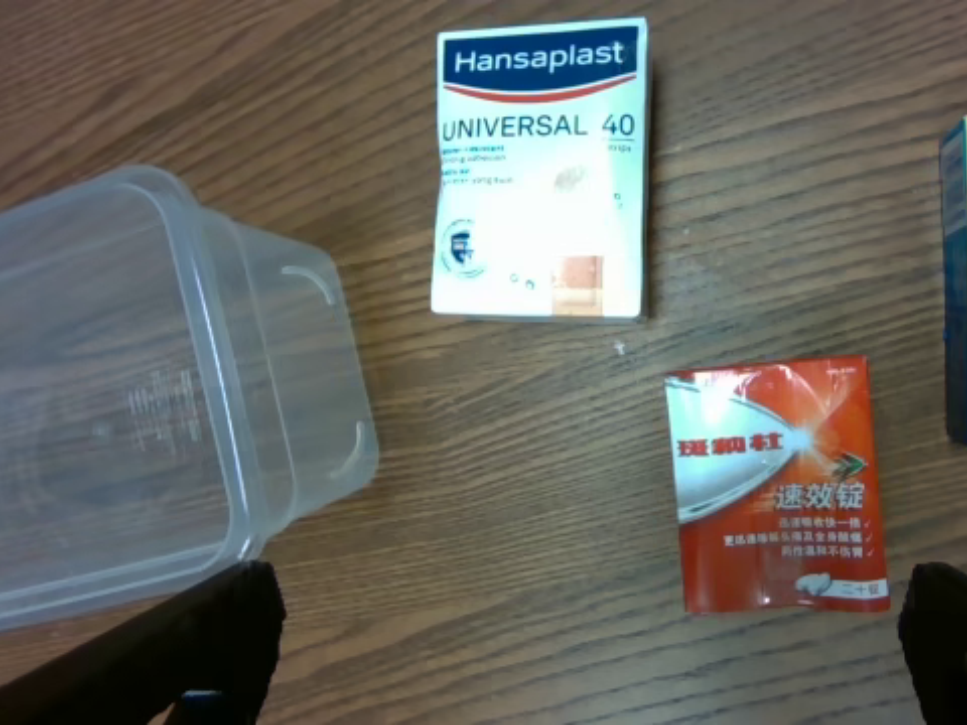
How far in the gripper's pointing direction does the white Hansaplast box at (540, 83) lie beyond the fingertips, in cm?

18.3 cm

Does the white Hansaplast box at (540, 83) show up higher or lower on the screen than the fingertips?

higher

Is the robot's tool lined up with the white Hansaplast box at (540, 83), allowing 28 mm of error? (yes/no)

no

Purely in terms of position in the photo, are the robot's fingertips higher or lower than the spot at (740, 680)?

higher

